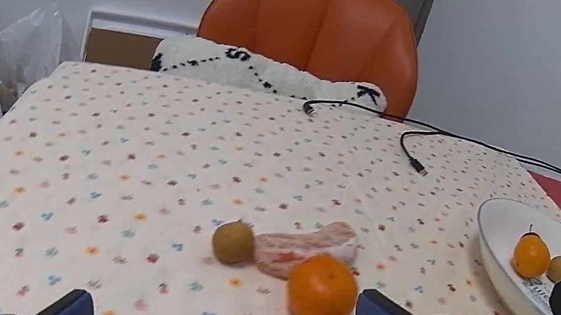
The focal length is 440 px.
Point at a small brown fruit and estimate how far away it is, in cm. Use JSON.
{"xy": [232, 242], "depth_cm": 26.3}
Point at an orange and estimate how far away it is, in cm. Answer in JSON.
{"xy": [320, 285], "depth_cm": 23.0}
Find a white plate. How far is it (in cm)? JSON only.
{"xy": [504, 221], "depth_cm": 36.4}
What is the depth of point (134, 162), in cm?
34.4
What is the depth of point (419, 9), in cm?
164.0
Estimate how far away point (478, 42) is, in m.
1.323
